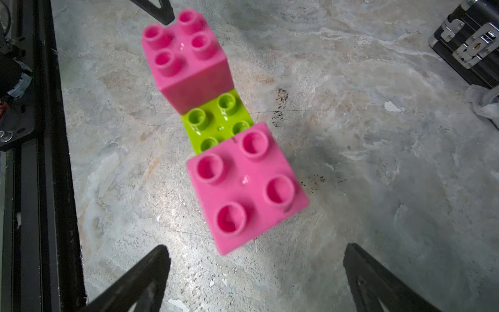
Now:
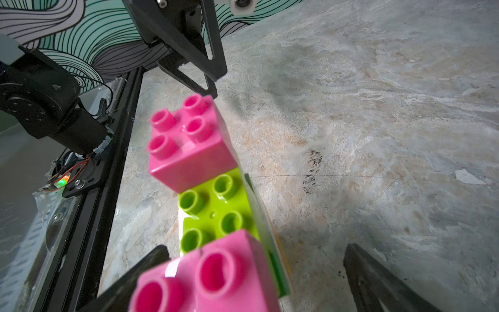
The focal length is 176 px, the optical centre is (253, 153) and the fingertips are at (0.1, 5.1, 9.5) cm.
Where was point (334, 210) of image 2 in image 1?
[298, 138]
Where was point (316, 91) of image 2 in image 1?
[281, 27]
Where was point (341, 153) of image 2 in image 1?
[304, 90]
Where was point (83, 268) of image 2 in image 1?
[51, 220]
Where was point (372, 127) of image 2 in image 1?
[330, 66]
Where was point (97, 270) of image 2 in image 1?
[67, 220]
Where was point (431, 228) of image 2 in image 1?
[364, 145]
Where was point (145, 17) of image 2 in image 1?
out of view
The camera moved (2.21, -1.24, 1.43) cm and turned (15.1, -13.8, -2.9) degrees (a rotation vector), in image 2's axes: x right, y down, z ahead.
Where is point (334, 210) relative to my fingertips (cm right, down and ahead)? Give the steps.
Match in image 1: (298, 138)
Lens distortion: small, but non-square pixels can throw off triangulation
Estimated depth ≈ 18.1 cm
Right of the camera ≈ 8.3 cm
Down from the camera ≈ 5.4 cm
From the fingertips = (right, down, depth) - fingertips = (8.3, 5.4, 18.1) - (0.1, 5.1, 9.5) = (8.2, 0.3, 8.6) cm
Between the fingers? no
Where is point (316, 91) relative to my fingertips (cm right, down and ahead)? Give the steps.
Match in image 1: (281, 27)
Lens distortion: small
Corrected for the turn = (281, 27) rotated by (-15.1, 13.8, 2.9) degrees = (325, 84)
Parallax in x = 325 - 316 = 9 px, too small to triangulate
Estimated depth ≈ 28.8 cm
Right of the camera ≈ 10.2 cm
Down from the camera ≈ -9.5 cm
From the fingertips = (right, down, depth) - fingertips = (10.2, -9.5, 28.8) - (0.1, 5.1, 9.5) = (10.1, -14.6, 19.3) cm
Between the fingers? no
